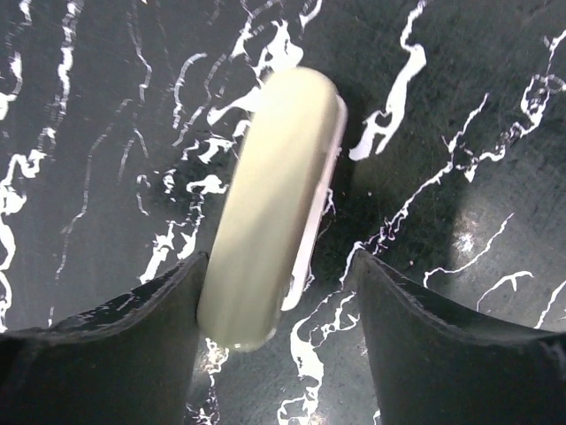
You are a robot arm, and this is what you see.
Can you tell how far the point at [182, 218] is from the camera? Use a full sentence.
The distance from the camera to the point at [182, 218] is 7.5 in.
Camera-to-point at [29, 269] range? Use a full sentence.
The camera is separated from the point at [29, 269] by 9.3 in.
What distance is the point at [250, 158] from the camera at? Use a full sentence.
The camera is separated from the point at [250, 158] by 4.9 in.
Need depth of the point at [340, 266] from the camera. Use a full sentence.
The point at [340, 266] sits 6.5 in from the camera.
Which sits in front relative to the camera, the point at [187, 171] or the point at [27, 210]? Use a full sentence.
Comparing how far the point at [187, 171] and the point at [27, 210] are from the camera, the nearer is the point at [187, 171].
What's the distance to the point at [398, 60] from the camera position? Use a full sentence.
The image puts the point at [398, 60] at a depth of 5.6 in.
